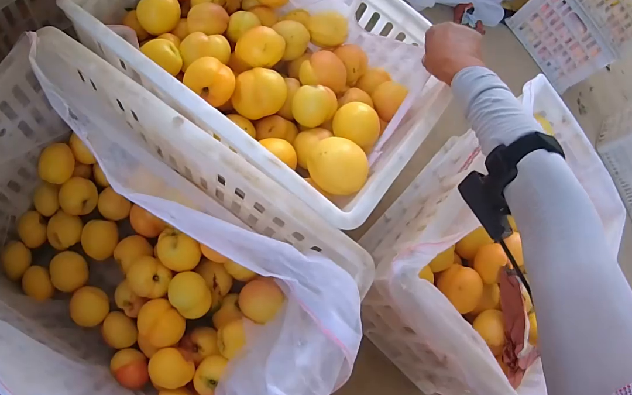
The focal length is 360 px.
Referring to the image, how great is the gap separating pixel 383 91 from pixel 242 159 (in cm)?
28.1

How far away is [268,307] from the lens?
493 millimetres

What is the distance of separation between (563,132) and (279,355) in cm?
64.3

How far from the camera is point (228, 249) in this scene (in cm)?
34.2

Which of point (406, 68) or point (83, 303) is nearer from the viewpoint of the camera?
point (83, 303)

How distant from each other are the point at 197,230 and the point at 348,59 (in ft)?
1.177

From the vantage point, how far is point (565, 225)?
0.206 metres

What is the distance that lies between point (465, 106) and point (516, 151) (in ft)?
0.301

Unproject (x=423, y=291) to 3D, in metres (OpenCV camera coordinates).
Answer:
(0.112, 0.096, 0.352)

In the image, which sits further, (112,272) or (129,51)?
(112,272)

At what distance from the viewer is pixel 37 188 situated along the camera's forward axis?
0.463 m

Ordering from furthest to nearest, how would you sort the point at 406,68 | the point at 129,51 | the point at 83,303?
the point at 406,68 > the point at 83,303 > the point at 129,51

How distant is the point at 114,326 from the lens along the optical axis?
0.468m

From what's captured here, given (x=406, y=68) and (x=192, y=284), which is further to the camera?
(x=406, y=68)

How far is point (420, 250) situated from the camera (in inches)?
14.27

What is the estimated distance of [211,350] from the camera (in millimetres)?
490

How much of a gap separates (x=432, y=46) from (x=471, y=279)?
1.028 feet

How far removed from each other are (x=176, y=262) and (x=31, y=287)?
280mm

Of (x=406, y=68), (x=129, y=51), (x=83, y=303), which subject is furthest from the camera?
(x=406, y=68)

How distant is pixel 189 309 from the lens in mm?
471

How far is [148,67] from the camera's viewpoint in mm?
339

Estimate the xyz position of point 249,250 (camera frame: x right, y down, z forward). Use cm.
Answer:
(-6.4, 5.1, 33.8)

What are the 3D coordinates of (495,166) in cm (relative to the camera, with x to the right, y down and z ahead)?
(15.8, -3.0, 28.9)
